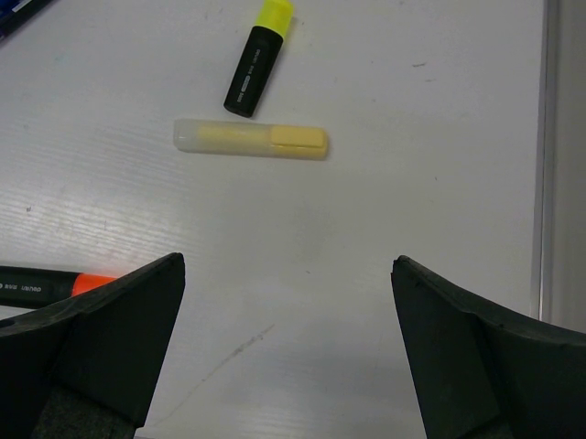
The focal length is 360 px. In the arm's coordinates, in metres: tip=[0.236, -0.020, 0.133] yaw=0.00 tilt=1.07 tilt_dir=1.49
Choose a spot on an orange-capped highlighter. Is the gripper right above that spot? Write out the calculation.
Orange-capped highlighter: at (33, 288)
Going straight down, the gripper lands at: (271, 274)
Gap right in the picture ≈ -0.157 m
Gap up in the picture ≈ -0.011 m
Picture right, in the arm's axes = (cos(yaw), sin(yaw)) = (cos(0.00), sin(0.00)) = (1.000, 0.000)
Picture up, in the arm's axes = (-sin(yaw), cos(yaw)) = (0.000, 1.000)
Move = gap right * picture right + gap up * picture up = -0.157 * (1.000, 0.000) + (-0.011) * (0.000, 1.000) = (-0.157, -0.011) m
Target = tip + move = (0.236, -0.020) + (-0.157, -0.011) = (0.079, -0.031) m
Distance to move = sqrt((-0.157)^2 + (-0.011)^2) = 0.157 m
Lined up (within 0.02 m)? 0.157 >= 0.02, so no
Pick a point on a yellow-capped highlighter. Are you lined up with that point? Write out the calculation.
Yellow-capped highlighter: at (194, 136)
Going straight down, the gripper lands at: (271, 274)
Gap right in the picture ≈ -0.061 m
Gap up in the picture ≈ 0.103 m
Picture right, in the arm's axes = (cos(yaw), sin(yaw)) = (cos(0.00), sin(0.00)) = (1.000, 0.000)
Picture up, in the arm's axes = (-sin(yaw), cos(yaw)) = (0.000, 1.000)
Move = gap right * picture right + gap up * picture up = -0.061 * (1.000, 0.000) + 0.103 * (0.000, 1.000) = (-0.061, 0.103) m
Target = tip + move = (0.236, -0.020) + (-0.061, 0.103) = (0.175, 0.083) m
Distance to move = sqrt((-0.061)^2 + 0.103^2) = 0.120 m
Lined up (within 0.02 m)? 0.120 >= 0.02, so no
